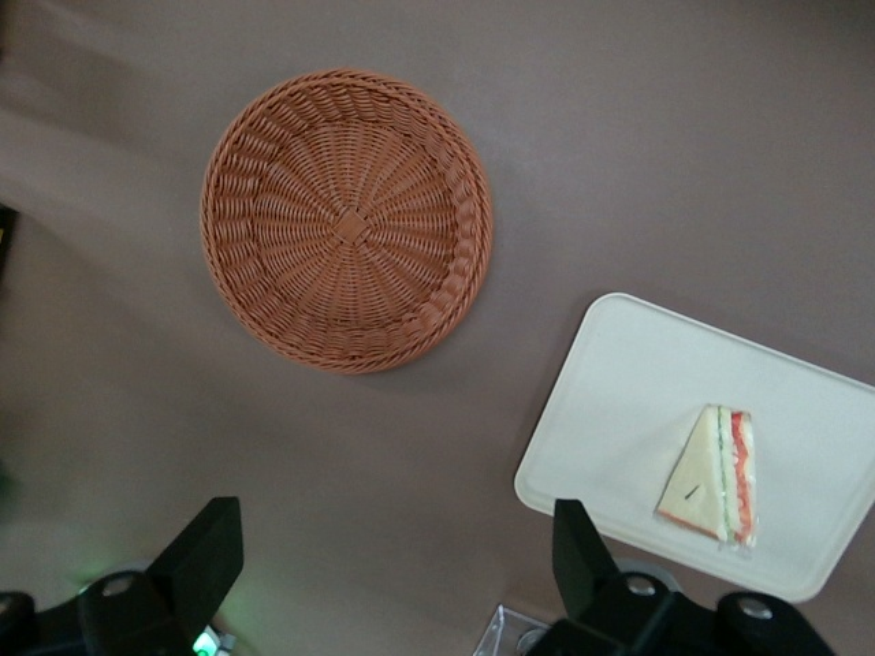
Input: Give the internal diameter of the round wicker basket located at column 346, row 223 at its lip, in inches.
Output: around 10.8 inches
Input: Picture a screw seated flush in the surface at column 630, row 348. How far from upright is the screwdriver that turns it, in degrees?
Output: around 1°
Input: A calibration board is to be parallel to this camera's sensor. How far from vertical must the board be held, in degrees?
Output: around 79°
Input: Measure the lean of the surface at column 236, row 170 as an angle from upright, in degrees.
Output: around 33°
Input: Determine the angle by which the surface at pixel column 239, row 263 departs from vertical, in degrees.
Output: around 34°
